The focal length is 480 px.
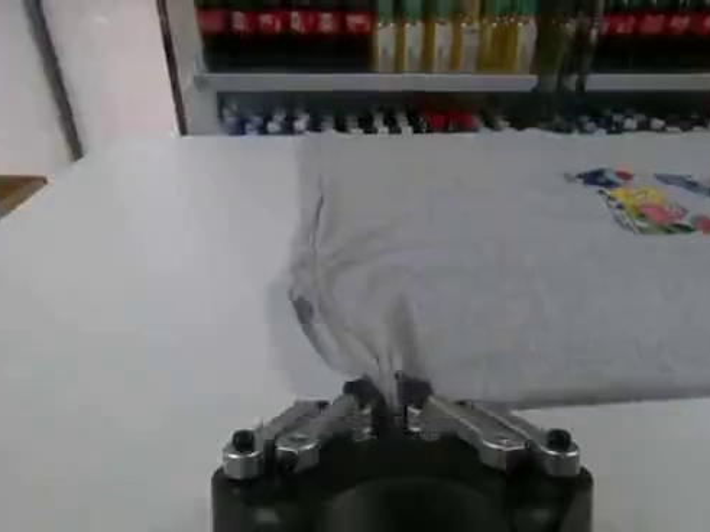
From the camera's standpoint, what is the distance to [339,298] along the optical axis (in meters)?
0.289

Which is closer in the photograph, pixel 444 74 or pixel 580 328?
pixel 580 328

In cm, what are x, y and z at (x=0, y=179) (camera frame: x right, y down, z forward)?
(-141.5, -34.3, 190.0)

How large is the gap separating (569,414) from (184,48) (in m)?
1.223

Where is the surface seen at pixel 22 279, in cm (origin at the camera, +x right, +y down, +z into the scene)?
(-21.4, 0.9, 30.5)

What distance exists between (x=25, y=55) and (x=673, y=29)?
2.093 m

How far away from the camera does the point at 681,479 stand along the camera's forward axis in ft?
0.614

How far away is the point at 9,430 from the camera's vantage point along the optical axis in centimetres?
20.6

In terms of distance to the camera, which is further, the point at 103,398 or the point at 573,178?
the point at 573,178

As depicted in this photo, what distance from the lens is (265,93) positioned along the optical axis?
144.6 cm

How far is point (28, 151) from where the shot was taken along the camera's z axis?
1917mm

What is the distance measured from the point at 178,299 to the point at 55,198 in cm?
21.0

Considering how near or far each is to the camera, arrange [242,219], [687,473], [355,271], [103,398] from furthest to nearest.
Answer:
1. [242,219]
2. [355,271]
3. [103,398]
4. [687,473]

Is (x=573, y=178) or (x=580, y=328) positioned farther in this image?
(x=573, y=178)

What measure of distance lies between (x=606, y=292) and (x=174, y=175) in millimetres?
384

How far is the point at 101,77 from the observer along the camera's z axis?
5.868 feet

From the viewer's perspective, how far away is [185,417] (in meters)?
0.213

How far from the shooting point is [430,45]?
4.004 feet

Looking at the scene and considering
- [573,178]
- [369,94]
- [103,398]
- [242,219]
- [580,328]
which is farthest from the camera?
[369,94]

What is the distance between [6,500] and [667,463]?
0.261 meters

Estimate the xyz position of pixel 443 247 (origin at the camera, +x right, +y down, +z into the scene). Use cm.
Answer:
(6.4, -1.3, 34.6)

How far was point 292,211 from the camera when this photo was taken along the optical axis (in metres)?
0.395

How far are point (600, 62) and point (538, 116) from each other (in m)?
0.224
